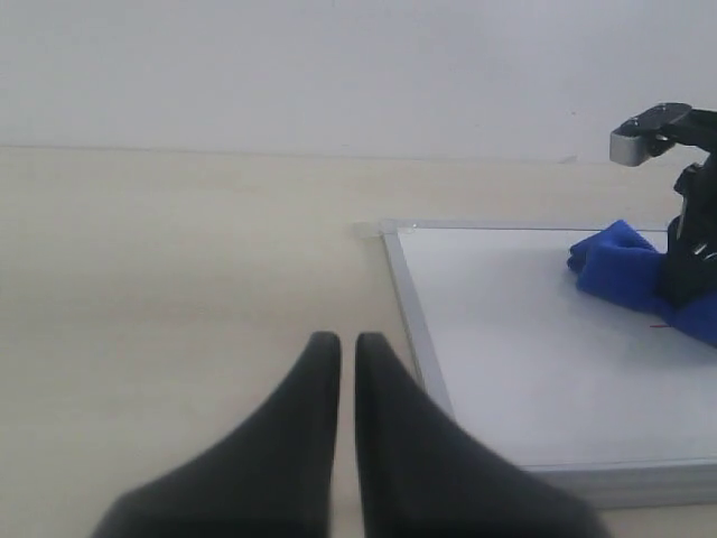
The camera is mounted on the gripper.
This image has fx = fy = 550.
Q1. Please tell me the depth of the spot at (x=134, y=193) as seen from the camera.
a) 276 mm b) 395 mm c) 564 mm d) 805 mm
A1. c

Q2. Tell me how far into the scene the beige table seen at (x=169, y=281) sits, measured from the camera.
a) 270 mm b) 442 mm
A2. b

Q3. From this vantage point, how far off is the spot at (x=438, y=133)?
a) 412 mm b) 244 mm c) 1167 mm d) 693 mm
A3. d

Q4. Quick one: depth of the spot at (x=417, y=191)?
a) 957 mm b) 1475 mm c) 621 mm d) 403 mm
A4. c

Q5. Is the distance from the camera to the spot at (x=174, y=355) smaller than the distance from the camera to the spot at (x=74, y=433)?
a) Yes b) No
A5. b

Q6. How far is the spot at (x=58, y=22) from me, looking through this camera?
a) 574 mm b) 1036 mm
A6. a

